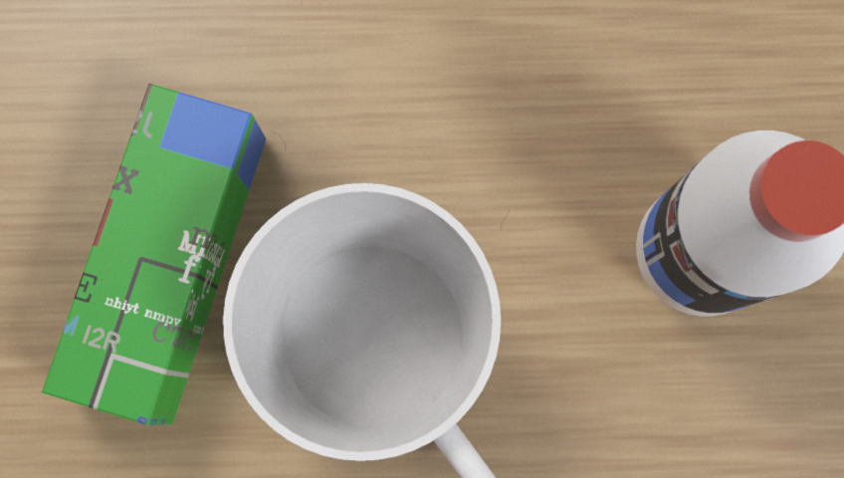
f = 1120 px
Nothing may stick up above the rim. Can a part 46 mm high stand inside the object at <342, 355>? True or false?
true
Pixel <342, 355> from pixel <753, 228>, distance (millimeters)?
182
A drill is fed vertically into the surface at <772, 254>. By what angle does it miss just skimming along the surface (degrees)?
30
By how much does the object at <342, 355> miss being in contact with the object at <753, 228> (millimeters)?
69
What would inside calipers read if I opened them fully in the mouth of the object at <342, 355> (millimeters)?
90
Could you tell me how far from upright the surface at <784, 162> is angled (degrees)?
90
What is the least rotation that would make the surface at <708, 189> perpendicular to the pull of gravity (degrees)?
60
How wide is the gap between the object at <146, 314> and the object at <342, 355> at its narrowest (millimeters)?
23
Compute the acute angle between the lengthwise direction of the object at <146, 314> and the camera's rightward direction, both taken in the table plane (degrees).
73
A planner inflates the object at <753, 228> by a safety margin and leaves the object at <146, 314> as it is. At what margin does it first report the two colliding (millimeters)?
164
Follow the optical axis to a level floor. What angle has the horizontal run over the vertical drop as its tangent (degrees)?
9
